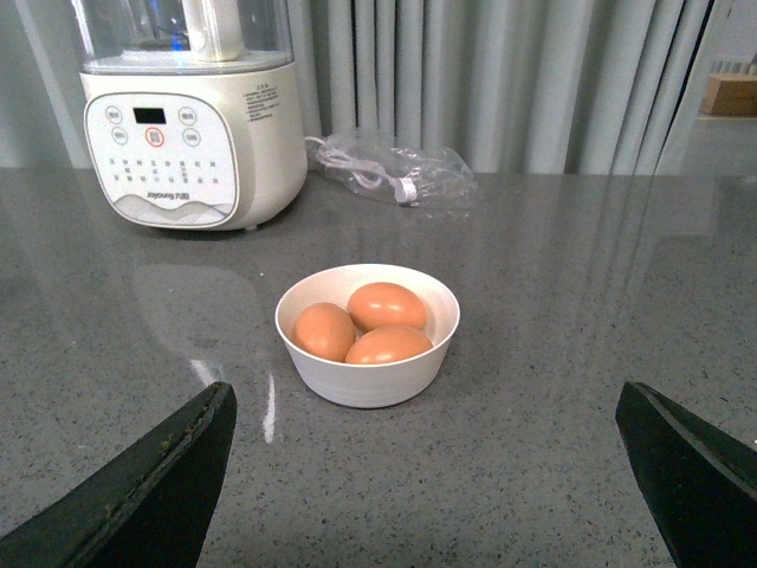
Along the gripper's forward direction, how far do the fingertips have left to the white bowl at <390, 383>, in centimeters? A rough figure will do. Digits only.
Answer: 14
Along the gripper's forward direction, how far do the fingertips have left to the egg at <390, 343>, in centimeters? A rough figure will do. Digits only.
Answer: 15
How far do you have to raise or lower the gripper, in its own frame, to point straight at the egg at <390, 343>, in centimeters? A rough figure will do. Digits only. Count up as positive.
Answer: -10
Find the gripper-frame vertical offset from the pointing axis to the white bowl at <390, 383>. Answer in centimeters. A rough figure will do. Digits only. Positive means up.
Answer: -12
